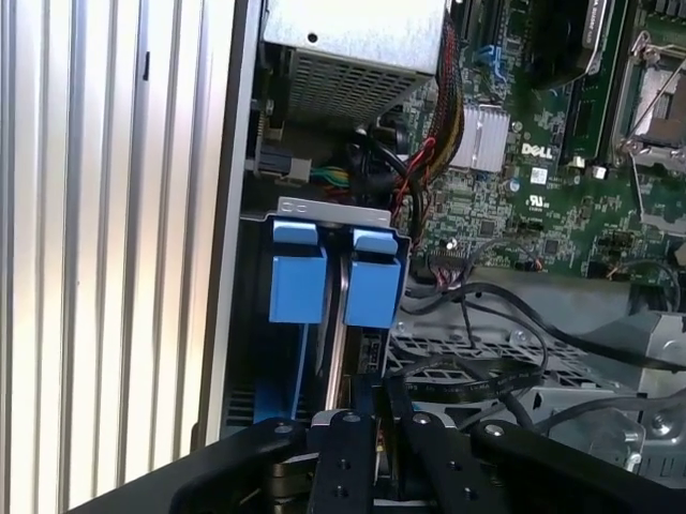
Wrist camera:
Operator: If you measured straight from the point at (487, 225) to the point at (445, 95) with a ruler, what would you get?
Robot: around 4.8 inches
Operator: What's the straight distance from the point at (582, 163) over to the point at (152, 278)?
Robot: around 12.7 inches
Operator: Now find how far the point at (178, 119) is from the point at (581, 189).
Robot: around 12.1 inches
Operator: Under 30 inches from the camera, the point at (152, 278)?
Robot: yes
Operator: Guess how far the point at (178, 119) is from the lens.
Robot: around 11.6 inches
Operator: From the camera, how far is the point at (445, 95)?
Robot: around 9.1 inches
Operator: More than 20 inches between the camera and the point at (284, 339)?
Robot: no
